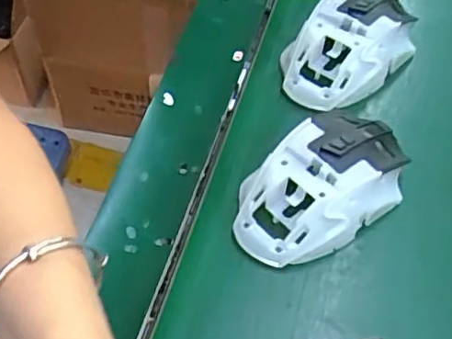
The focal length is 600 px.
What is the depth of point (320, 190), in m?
0.32
